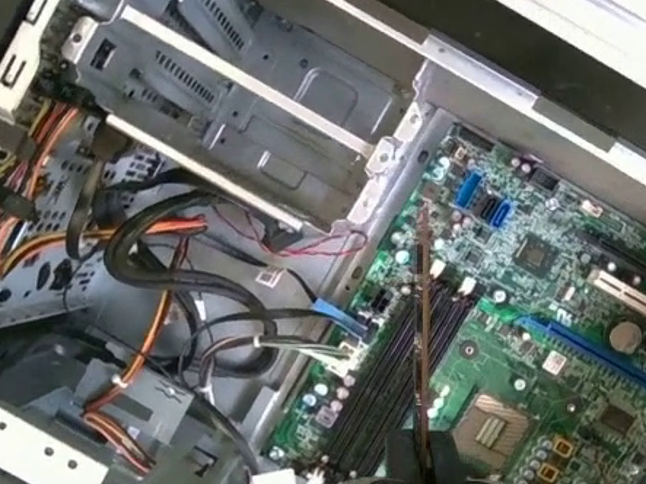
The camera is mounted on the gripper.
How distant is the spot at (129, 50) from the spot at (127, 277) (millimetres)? They're about 104 millimetres apart.
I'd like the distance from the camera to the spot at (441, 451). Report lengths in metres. About 0.142 metres.
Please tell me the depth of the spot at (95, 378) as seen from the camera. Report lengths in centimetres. 32.9 centimetres.
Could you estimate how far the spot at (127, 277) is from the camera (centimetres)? Depth: 28.6 centimetres.
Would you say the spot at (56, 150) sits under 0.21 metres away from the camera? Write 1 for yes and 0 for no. 0
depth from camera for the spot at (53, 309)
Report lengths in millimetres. The camera is 340 millimetres from the spot at (53, 309).
